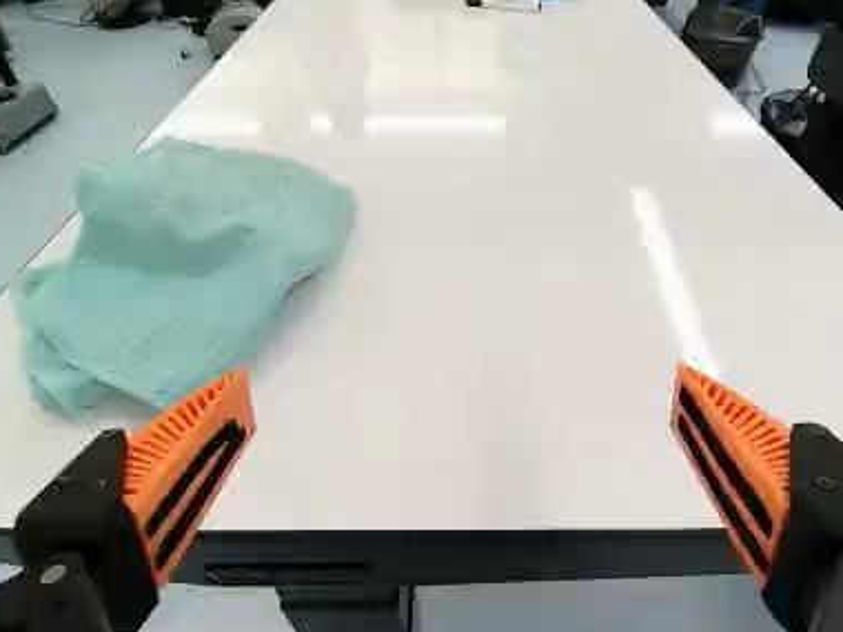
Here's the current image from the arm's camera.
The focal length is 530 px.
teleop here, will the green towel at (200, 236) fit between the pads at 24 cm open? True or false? true
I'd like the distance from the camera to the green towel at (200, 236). about 0.305 m
